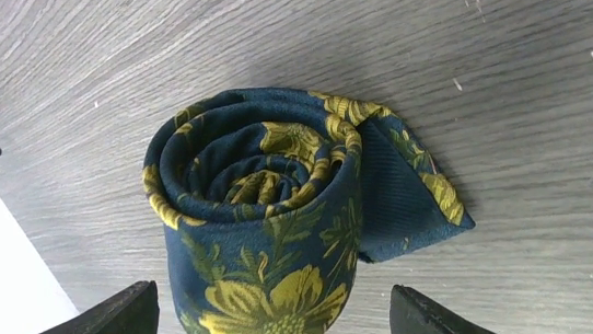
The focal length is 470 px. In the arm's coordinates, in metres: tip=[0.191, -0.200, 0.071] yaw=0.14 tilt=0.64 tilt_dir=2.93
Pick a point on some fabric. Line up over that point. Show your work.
Fabric: pixel (336, 180)
Where the gripper would land: (272, 295)
Offset right in the picture ≈ 0.010 m
Offset up in the picture ≈ 0.038 m
Picture right, in the arm's axes = (cos(yaw), sin(yaw)) = (cos(0.14), sin(0.14)) = (0.990, 0.140)
Picture up, in the arm's axes = (-sin(yaw), cos(yaw)) = (-0.140, 0.990)
Move = offset right × picture right + offset up × picture up = 0.010 × (0.990, 0.140) + 0.038 × (-0.140, 0.990) = (0.005, 0.039) m
Goal = tip + move = (0.191, -0.200) + (0.005, 0.039) = (0.196, -0.161) m
Distance to move = √(0.005² + 0.039²) = 0.039 m
Already lined up (within 0.02 m)? 0.039 ≥ 0.02, so no
